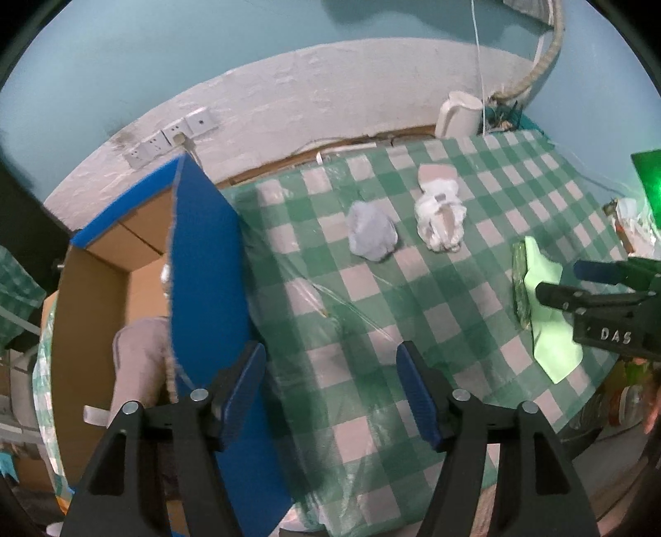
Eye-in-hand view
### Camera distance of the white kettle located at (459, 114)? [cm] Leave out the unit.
58.6

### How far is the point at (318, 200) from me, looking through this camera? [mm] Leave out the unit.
284

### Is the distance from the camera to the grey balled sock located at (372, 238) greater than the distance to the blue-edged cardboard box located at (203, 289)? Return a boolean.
true

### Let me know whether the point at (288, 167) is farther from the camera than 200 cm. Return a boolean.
false

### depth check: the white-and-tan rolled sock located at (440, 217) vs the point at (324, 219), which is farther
point at (324, 219)

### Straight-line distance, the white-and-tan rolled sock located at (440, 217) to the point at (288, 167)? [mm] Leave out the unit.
739

